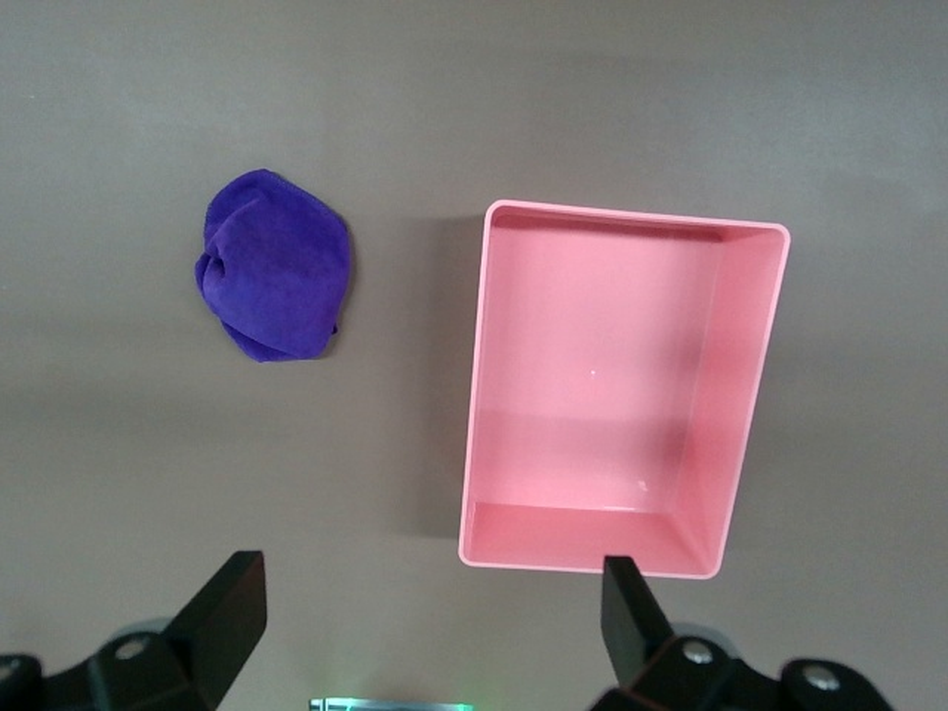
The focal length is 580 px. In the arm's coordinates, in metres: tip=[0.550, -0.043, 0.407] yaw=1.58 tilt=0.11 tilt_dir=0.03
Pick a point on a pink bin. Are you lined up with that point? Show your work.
Pink bin: pixel (624, 322)
Spot straight below the gripper: (461, 323)
Offset right in the picture ≈ 0.160 m
Offset up in the picture ≈ 0.001 m
Picture right, in the arm's axes = (cos(yaw), sin(yaw)) = (cos(1.58), sin(1.58)) = (-0.009, 1.000)
Picture up, in the arm's axes = (-sin(yaw), cos(yaw)) = (-1.000, -0.009)
Move = offset right × picture right + offset up × picture up = 0.160 × (-0.009, 1.000) + 0.001 × (-1.000, -0.009) = (-0.002, 0.160) m
Target = tip + move = (0.550, -0.043) + (-0.002, 0.160) = (0.548, 0.117) m
Length of the move = √((-0.002)² + 0.160²) = 0.160 m
Lined up (within 0.02 m)? 0.160 ≥ 0.02, so no
